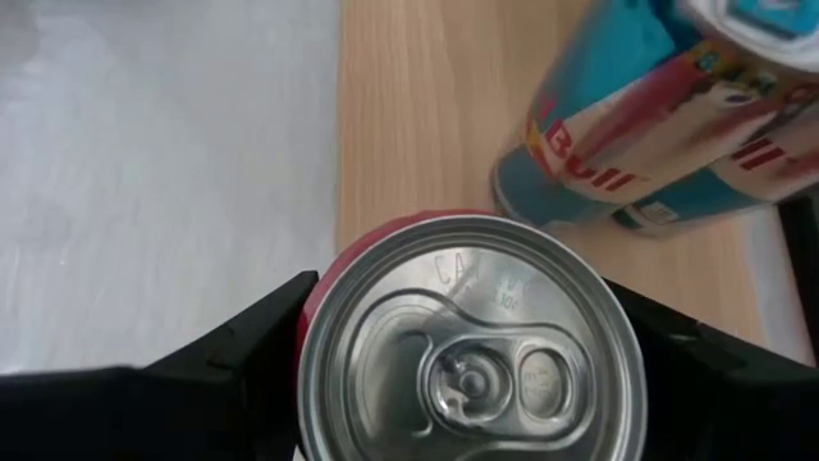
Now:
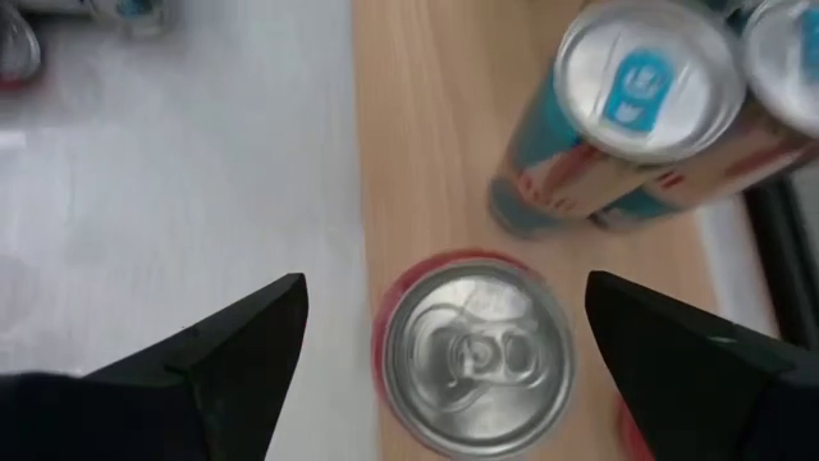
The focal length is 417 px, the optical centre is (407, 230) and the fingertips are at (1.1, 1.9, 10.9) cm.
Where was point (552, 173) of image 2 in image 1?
[603, 123]
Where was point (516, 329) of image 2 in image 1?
[540, 341]
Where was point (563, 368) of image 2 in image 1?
[619, 406]
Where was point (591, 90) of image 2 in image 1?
out of view
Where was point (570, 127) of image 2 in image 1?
[675, 20]
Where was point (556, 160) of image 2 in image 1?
[619, 97]
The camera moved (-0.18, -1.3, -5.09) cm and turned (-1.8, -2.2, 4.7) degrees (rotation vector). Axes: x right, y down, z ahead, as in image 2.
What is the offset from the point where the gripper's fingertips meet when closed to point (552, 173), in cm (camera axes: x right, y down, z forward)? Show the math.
Same point in image 1: (603, 123)
Lens distortion: small
Corrected for the turn = (603, 123) rotated by (1.8, 2.2, -4.7) degrees = (615, 90)
Shift in y = 90 - 173 = -83 px
Pixels from centre = 90 - 230 = -140 px
Depth = (focal length * move down - pixels from centre * move ahead) / shift = (417 * (-1.3) - (-140) * (-5.09)) / (-83) = (-542.1 - 712.6) / (-83) = -1254.7 / (-83) = 15.1 cm
Right of the camera = (x - centre x) * depth / focal length = (552 - 407) * 15.1 / 417 = 5.3 cm
Down from the camera = (y - centre y) * depth / focal length = (173 - 230) * 15.1 / 417 = -2.1 cm
Offset = (right, down, depth) - fingertips = (5.3, -2.1, 15.1) - (1.1, 1.9, 10.9) = (4.2, -4.0, 4.2) cm
Is that point where the fingertips would close? no
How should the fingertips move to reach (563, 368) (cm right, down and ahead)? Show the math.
Same point in image 1: (619, 406)
Lens distortion: small
Corrected for the turn = (619, 406) rotated by (1.8, 2.2, -4.7) degrees = (650, 376)
Shift in x = 650 - 563 = 87 px
Pixels from centre = 650 - 407 = 243 px
Depth = (focal length * move right - pixels from centre * move ahead) / shift = (417 * (-0.18) - 243 * (-5.09)) / 87 = (-75.06 - (-1236.87)) / 87 = 1161.81 / 87 = 13.4 cm
Right of the camera = (x - centre x) * depth / focal length = (563 - 407) * 13.4 / 417 = 5.0 cm
Down from the camera = (y - centre y) * depth / focal length = (368 - 230) * 13.4 / 417 = 4.4 cm
Offset = (right, down, depth) - fingertips = (5.0, 4.4, 13.4) - (1.1, 1.9, 10.9) = (3.9, 2.5, 2.5) cm
Is that point where the fingertips would close? no
